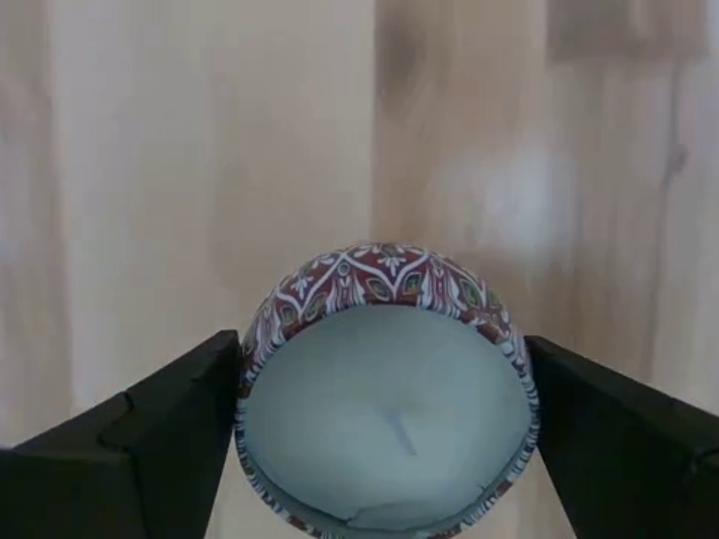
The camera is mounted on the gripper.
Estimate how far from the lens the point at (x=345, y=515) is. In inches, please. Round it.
4 inches.

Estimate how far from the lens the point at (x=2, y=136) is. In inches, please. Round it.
5 inches.

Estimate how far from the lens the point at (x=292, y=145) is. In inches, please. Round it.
5 inches.

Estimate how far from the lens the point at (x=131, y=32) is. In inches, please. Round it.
5 inches.

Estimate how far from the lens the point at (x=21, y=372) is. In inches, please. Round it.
5 inches.

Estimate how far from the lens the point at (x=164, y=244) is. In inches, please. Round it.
5 inches.

